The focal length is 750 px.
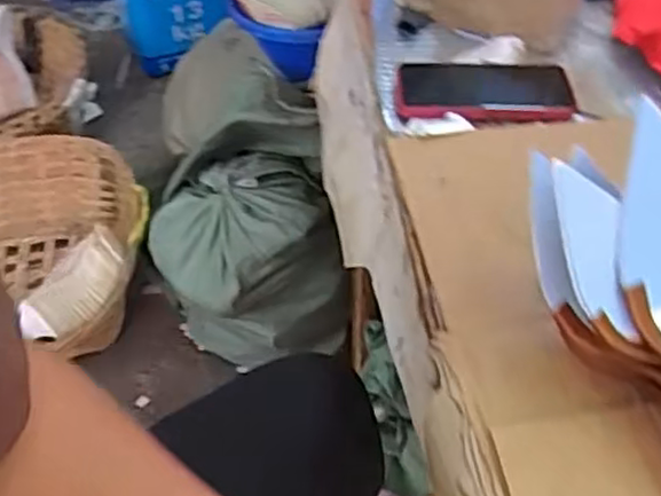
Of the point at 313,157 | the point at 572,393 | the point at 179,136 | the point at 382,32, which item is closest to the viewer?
the point at 572,393

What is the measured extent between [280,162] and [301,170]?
3.7cm

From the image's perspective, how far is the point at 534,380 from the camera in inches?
18.08

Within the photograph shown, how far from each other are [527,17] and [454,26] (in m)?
0.083

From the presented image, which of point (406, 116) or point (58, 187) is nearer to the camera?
point (406, 116)

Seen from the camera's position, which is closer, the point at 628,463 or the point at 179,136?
the point at 628,463

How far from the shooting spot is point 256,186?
3.926 feet

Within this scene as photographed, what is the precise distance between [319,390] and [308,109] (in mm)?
560

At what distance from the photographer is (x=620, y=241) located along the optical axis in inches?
16.61

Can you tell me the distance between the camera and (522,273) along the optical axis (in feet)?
1.746

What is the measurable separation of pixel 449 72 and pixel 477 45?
0.053 m

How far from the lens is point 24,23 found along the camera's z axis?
2004 millimetres

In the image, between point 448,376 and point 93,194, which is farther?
point 93,194

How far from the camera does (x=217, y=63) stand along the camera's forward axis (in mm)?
1597

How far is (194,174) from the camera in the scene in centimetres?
126.1

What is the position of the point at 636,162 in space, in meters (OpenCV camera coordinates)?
(0.173, -0.048, 0.413)

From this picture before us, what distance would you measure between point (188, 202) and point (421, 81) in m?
0.663

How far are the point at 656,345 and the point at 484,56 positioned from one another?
402 millimetres

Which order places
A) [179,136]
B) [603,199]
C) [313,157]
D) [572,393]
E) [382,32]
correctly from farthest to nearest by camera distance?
[179,136], [313,157], [382,32], [572,393], [603,199]

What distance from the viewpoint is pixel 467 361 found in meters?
0.470

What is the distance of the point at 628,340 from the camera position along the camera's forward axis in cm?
41.3

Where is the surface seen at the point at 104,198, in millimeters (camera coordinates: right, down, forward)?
(-470, -103, 1623)

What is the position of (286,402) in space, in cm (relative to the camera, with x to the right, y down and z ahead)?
(-3.8, 13.7, 67.0)
